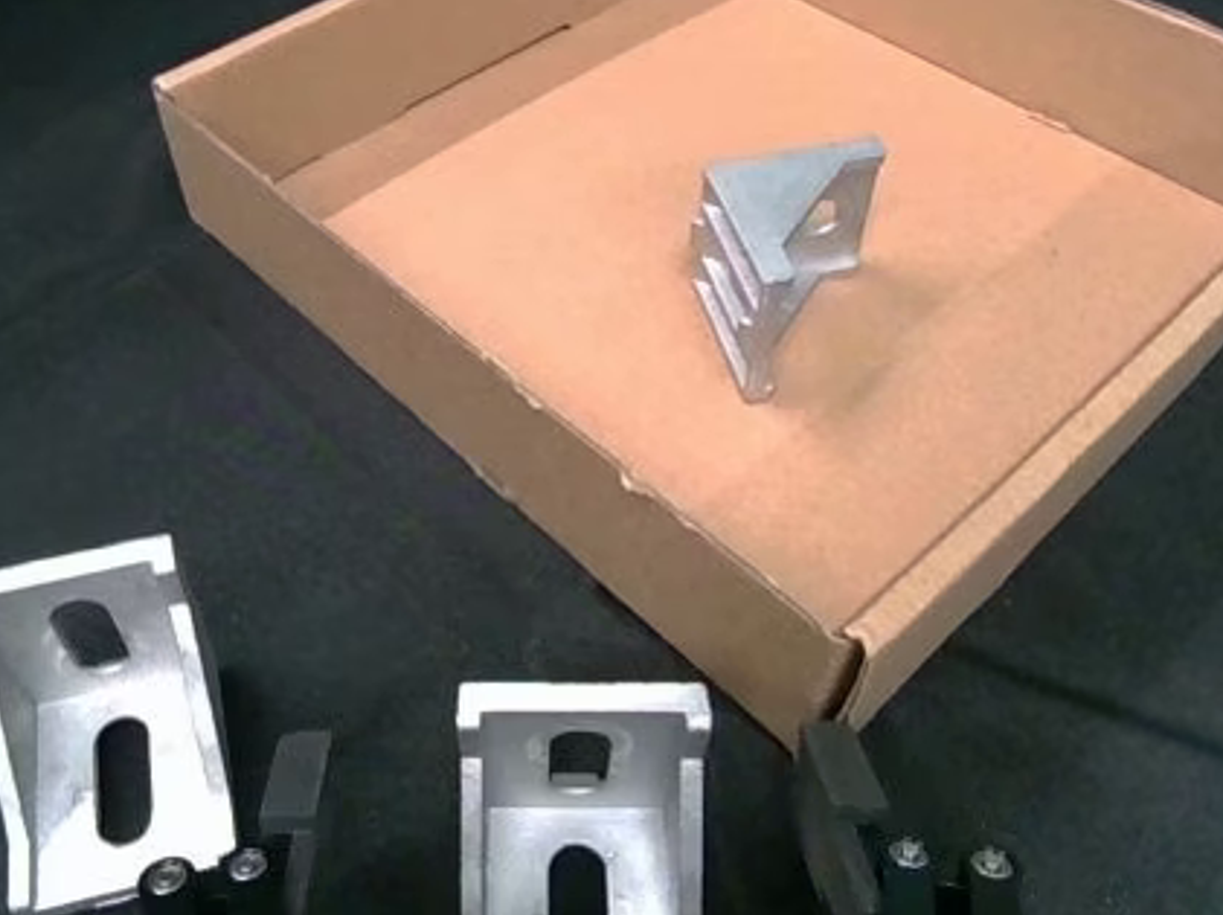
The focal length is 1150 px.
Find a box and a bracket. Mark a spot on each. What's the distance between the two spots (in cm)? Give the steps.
Box: at (454, 158), depth ≈ 30.8 cm
Bracket: at (782, 219), depth ≈ 23.4 cm
Difference in the image plane ≈ 7.3 cm
Depth difference = 30.8 − 23.4 = 7.4 cm
Total distance = √(difference in the image plane² + depth difference²) = √(7.3² + 7.4²) = 10.4 cm
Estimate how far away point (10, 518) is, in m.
0.231
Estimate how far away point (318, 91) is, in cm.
29.5
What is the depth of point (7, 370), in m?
0.258
